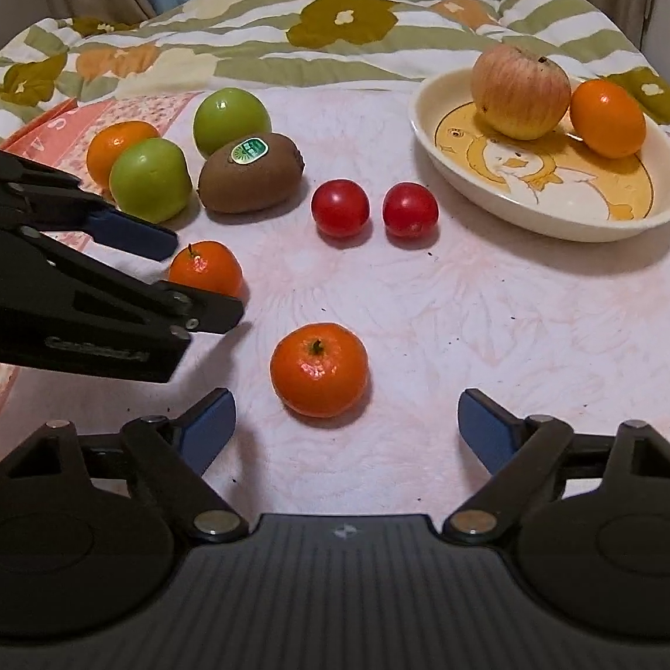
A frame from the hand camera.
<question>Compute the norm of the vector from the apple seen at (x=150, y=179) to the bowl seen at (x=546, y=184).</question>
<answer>Straight line: 24.2 cm.</answer>
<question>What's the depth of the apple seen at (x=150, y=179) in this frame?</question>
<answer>22.9 cm or so.</answer>
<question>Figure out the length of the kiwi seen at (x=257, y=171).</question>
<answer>Approximately 6.4 cm.</answer>
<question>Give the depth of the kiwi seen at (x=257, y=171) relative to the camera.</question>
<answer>Somewhere near 23.4 cm.</answer>
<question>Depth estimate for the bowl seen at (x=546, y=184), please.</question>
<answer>The camera is 24.9 cm from the bowl seen at (x=546, y=184).</answer>
